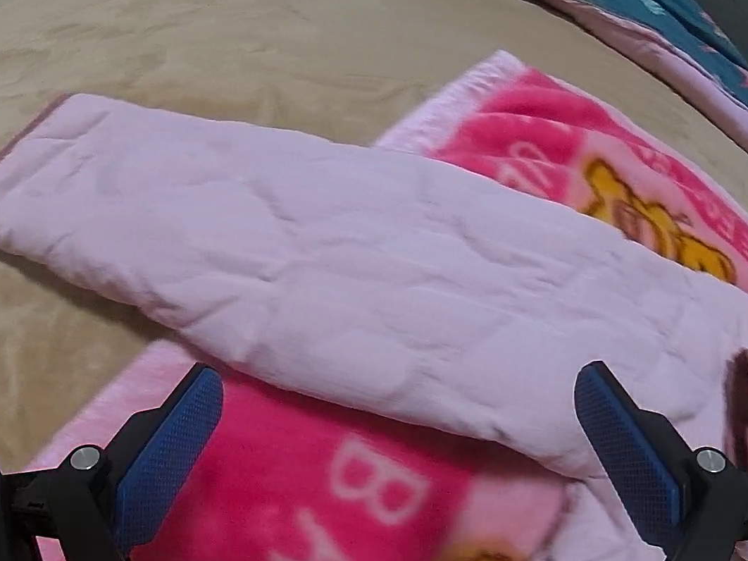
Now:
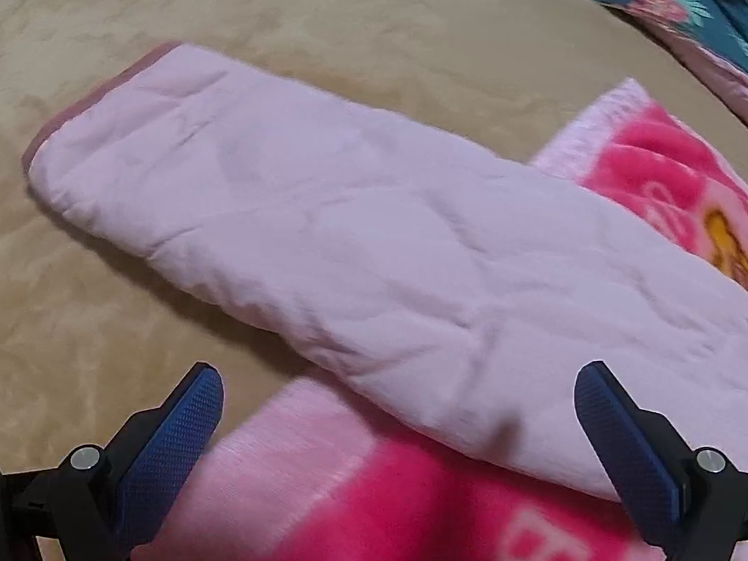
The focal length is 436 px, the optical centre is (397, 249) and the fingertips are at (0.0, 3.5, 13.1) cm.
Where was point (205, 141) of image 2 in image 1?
[88, 170]
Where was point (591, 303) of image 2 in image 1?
[394, 250]
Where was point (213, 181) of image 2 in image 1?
[90, 198]
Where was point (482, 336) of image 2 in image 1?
[282, 286]
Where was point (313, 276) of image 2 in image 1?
[147, 254]
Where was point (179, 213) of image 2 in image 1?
[64, 223]
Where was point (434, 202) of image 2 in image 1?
[255, 187]
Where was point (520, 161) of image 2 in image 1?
[356, 143]
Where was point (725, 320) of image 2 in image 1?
[575, 255]
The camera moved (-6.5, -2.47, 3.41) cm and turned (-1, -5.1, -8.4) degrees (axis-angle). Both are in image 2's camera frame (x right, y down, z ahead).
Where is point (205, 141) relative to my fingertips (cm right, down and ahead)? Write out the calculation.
Match in image 1: (88, 170)
Lens distortion: too large to triangulate
Estimated depth ≈ 17.7 cm
Right of the camera ≈ -8.5 cm
Down from the camera ≈ -4.8 cm
From the fingertips = (right, down, depth) − fingertips = (-8.5, -4.8, 17.7) − (0.0, 3.5, 13.1) = (-8.5, -8.3, 4.6) cm
Would closing now pinch that exact spot? no
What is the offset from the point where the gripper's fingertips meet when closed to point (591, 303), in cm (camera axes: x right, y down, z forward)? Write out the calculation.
Match in image 1: (394, 250)
Lens distortion: too large to triangulate
Estimated depth ≈ 17.1 cm
Right of the camera ≈ 8.2 cm
Down from the camera ≈ 2.3 cm
From the fingertips = (right, down, depth) − fingertips = (8.2, 2.3, 17.1) − (0.0, 3.5, 13.1) = (8.2, -1.2, 4.0) cm
Would closing now pinch that exact spot? no
